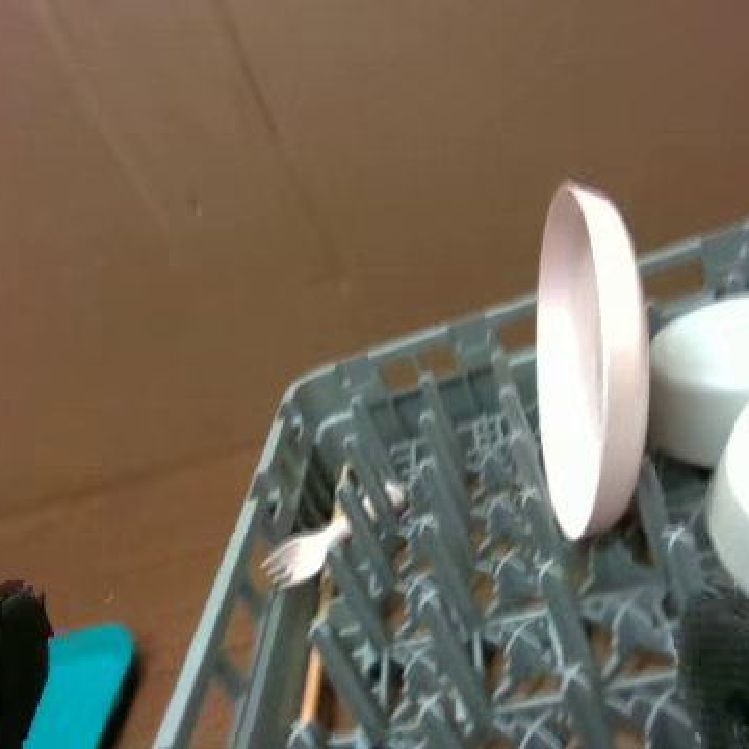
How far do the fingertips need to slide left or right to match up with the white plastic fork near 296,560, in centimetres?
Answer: left by 4.1 cm
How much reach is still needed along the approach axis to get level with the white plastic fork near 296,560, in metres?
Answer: 0.248 m
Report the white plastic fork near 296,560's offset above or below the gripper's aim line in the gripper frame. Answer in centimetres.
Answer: down by 19.9 cm
